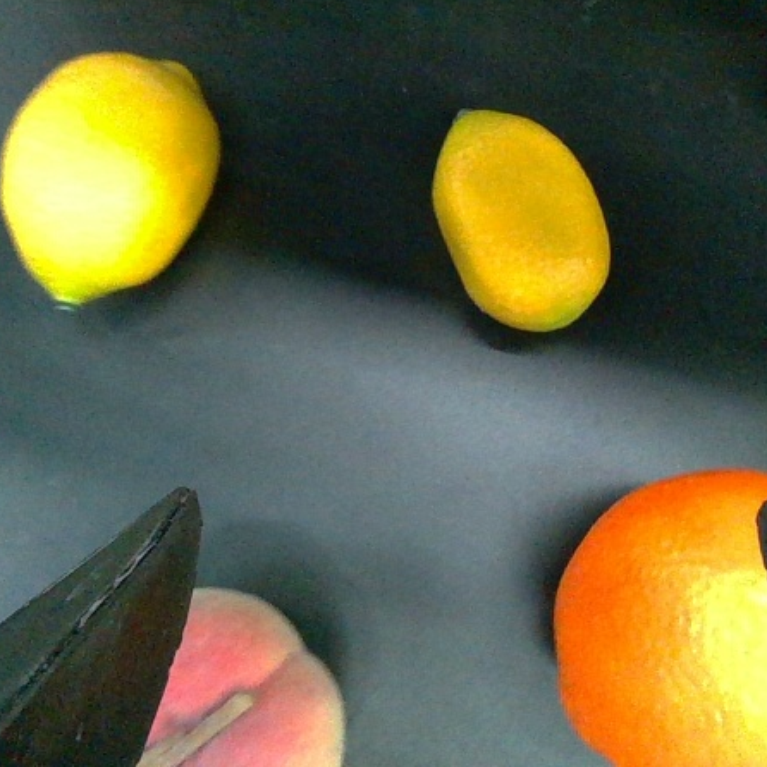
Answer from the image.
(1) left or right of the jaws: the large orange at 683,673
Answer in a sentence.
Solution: Aligning the TCP with the large orange at 683,673 requires a shift to the right.
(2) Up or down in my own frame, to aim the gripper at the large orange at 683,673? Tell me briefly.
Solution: Move down.
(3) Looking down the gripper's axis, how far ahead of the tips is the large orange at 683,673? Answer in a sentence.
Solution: Depth-wise, along the approach, the large orange at 683,673 lies in front of the fingers by 1.3 in.
